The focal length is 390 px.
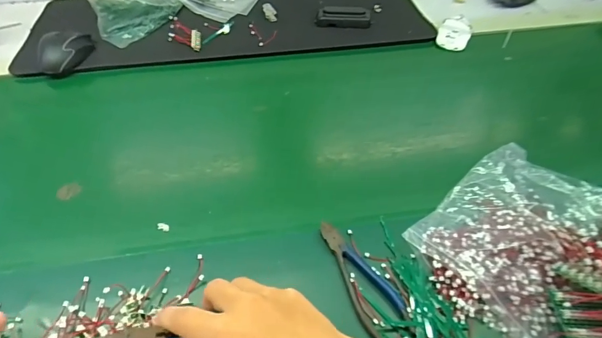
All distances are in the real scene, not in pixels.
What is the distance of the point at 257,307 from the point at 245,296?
1.3 centimetres

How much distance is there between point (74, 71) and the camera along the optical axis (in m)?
0.682

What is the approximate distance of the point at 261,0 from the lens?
867mm

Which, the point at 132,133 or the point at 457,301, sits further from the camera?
the point at 132,133

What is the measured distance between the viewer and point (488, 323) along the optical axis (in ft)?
1.310

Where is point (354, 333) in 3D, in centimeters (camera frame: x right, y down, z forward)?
(5.3, 16.4, 39.0)

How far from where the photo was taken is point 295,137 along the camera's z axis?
667 mm

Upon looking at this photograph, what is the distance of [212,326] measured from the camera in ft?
0.787

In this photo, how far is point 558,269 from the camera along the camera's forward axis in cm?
41.1

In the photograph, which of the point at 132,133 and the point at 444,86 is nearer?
the point at 444,86

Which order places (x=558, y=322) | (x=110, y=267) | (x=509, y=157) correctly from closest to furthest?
(x=558, y=322) → (x=110, y=267) → (x=509, y=157)

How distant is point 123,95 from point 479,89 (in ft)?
1.980

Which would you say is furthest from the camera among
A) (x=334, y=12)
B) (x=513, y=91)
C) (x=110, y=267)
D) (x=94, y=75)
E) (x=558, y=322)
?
(x=334, y=12)

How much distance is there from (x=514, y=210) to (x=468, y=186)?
61mm

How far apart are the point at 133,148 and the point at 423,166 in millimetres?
504

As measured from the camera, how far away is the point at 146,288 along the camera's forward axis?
0.408 metres

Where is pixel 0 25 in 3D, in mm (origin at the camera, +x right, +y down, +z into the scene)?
(-620, -296, 794)

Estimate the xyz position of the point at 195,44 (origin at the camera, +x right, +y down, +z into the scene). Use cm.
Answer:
(-19.5, -22.9, 72.0)

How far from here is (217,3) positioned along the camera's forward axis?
0.862 metres

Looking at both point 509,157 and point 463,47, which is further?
point 463,47

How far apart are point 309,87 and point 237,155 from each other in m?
0.175

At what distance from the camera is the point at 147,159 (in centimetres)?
70.9

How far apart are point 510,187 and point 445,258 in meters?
0.158
